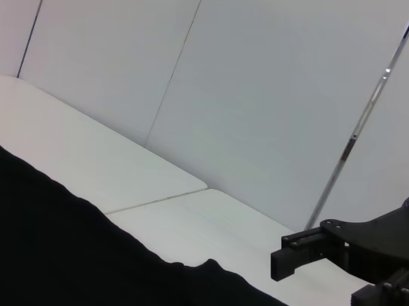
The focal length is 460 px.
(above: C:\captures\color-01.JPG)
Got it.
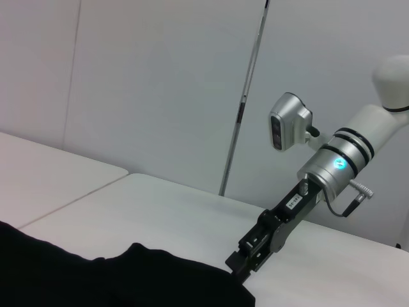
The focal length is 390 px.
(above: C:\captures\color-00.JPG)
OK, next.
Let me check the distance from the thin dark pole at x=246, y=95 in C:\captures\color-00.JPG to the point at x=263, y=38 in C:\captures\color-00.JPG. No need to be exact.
That's roughly 11 cm.
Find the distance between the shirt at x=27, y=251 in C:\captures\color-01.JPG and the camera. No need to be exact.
Roughly 44 cm.
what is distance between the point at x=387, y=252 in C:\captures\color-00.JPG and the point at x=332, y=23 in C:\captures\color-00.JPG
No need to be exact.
Close to 42 cm.
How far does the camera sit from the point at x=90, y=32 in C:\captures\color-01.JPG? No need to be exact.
It's roughly 100 cm from the lens.
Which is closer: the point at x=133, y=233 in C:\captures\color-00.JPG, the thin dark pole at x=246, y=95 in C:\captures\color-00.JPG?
the point at x=133, y=233 in C:\captures\color-00.JPG
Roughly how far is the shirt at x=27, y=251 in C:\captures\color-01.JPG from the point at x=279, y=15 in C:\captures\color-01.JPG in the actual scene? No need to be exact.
That's roughly 61 cm.
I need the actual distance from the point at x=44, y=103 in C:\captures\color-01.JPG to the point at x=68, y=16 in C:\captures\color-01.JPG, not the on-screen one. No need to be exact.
Roughly 20 cm in a straight line.
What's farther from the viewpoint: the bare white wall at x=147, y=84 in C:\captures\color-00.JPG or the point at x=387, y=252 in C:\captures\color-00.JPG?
the bare white wall at x=147, y=84 in C:\captures\color-00.JPG
